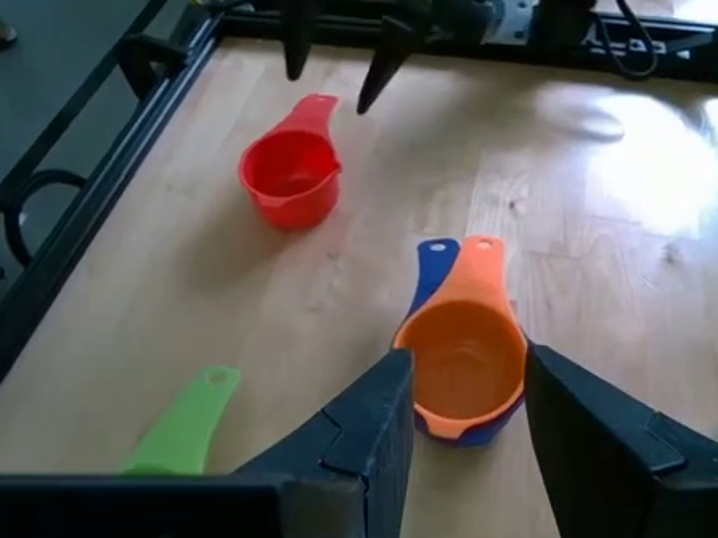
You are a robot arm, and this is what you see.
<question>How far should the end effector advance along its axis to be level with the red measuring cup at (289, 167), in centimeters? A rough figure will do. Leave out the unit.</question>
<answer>34</answer>
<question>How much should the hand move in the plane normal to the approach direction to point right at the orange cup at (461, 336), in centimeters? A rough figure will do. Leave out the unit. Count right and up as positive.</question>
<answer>[1, -8]</answer>
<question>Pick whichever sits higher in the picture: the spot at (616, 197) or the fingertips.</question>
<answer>The spot at (616, 197)</answer>
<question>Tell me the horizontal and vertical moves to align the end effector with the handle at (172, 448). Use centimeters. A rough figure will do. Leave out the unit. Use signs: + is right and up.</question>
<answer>[-16, -13]</answer>
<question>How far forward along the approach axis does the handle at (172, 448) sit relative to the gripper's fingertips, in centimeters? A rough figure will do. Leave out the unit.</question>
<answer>15</answer>
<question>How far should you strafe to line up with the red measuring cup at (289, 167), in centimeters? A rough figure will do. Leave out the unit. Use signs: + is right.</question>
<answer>-12</answer>
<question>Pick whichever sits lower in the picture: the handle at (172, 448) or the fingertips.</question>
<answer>The handle at (172, 448)</answer>
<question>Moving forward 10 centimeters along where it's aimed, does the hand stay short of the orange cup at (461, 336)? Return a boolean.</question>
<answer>True</answer>
